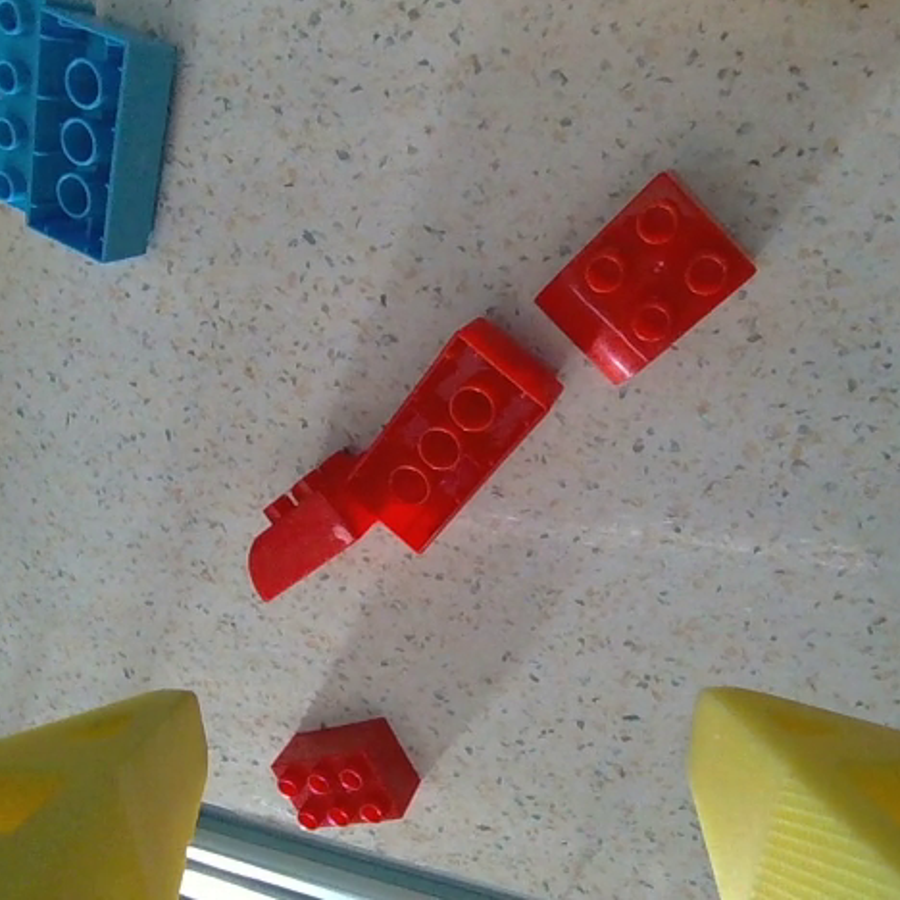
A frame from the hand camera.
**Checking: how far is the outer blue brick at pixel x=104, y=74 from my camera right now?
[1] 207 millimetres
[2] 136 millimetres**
[1]

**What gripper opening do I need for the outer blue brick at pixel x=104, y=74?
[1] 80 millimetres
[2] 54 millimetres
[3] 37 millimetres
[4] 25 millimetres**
[3]

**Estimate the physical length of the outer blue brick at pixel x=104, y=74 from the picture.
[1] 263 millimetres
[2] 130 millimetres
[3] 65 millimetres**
[3]

